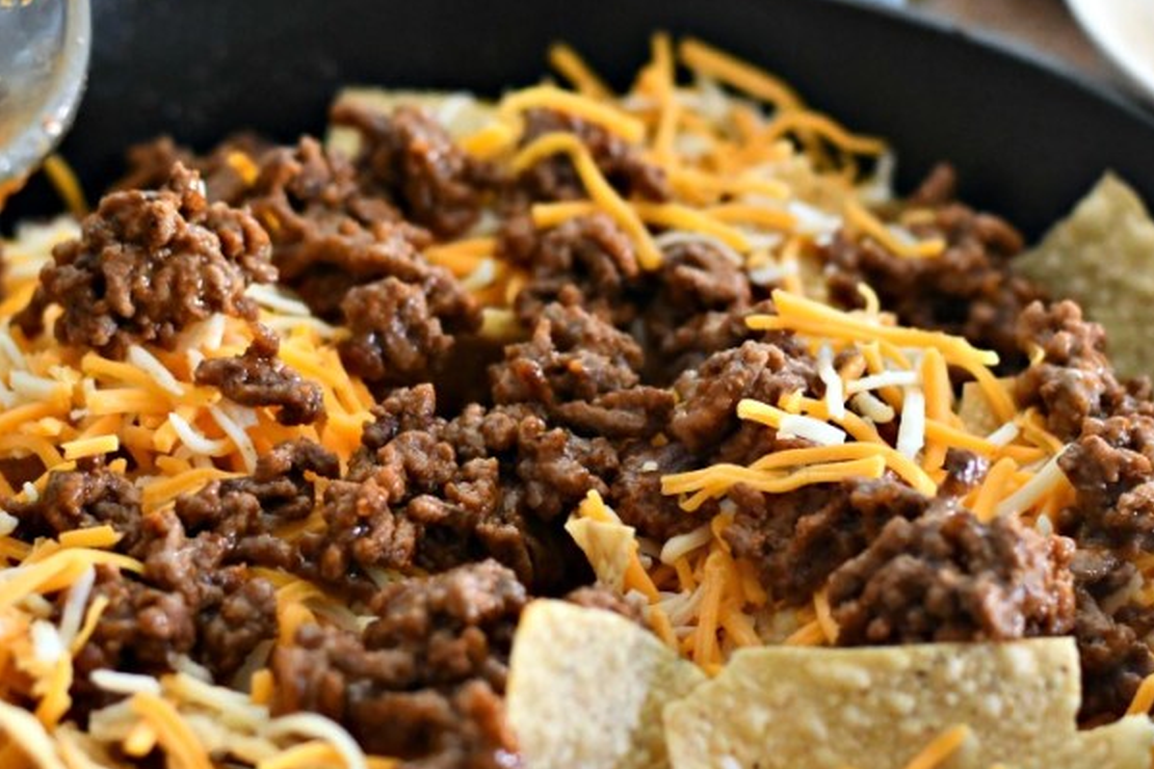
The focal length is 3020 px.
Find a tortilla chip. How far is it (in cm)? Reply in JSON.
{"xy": [881, 739], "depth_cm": 47.1}
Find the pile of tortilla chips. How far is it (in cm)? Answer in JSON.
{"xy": [588, 692], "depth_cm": 47.2}
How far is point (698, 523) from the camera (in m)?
0.519
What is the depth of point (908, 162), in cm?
64.6
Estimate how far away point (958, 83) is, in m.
0.632
